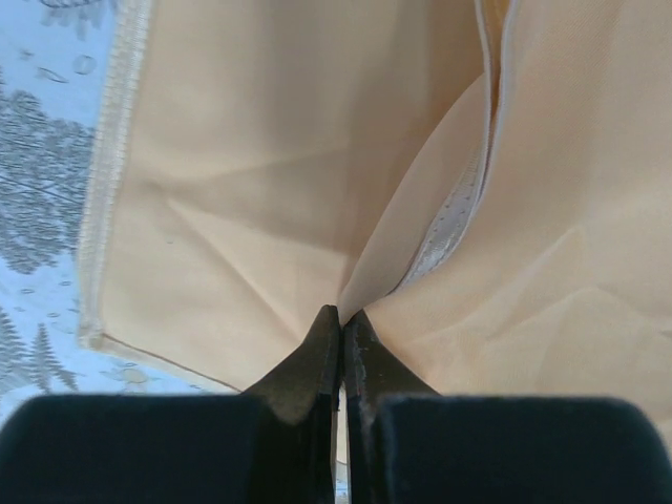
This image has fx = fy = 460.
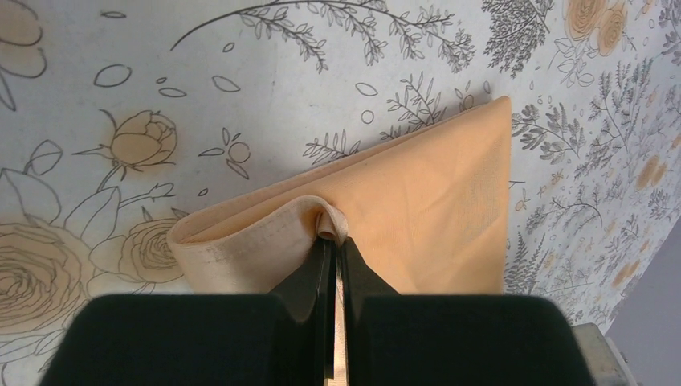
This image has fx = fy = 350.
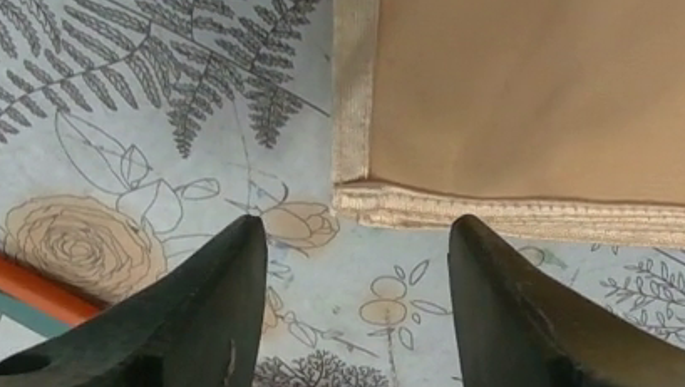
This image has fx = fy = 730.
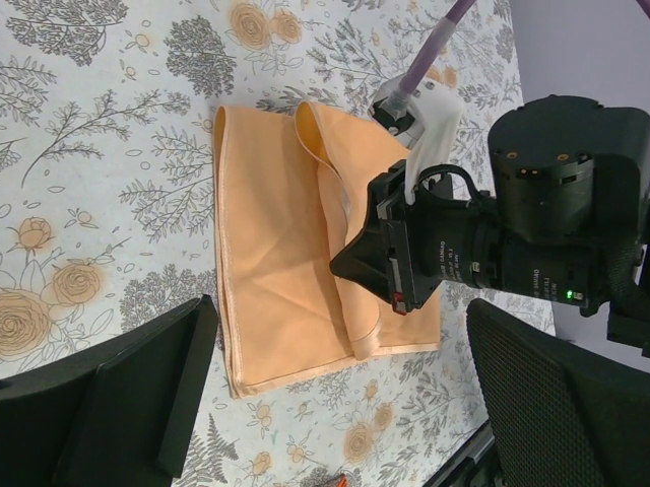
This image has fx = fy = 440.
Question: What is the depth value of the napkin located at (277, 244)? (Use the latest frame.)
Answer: approx. 39.0 centimetres

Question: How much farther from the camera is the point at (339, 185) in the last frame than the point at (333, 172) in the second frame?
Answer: 27.0 centimetres

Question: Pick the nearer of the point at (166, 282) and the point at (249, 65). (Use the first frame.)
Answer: the point at (249, 65)

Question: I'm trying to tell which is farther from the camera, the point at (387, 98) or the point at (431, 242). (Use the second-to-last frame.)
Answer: the point at (431, 242)

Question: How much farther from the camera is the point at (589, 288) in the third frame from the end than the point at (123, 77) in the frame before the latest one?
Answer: 26.3 centimetres

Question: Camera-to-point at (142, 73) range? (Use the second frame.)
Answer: approx. 9.8 centimetres

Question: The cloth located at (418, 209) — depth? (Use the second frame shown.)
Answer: approx. 17.8 centimetres

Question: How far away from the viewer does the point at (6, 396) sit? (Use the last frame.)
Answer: approx. 6.4 centimetres

